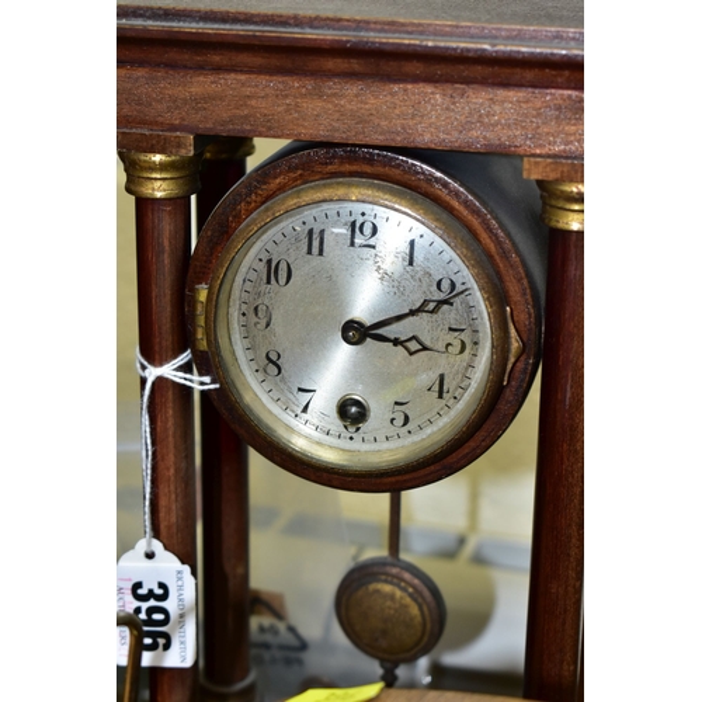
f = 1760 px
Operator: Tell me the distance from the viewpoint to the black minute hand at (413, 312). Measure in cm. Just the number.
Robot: 62.1
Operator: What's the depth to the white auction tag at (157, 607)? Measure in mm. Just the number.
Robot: 676
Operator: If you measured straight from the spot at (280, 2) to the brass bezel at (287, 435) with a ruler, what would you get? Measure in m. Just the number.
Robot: 0.159
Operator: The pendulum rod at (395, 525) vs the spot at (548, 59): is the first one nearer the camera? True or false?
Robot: False
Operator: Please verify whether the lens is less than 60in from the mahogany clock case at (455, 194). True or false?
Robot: True
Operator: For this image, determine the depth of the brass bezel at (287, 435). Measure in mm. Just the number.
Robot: 652
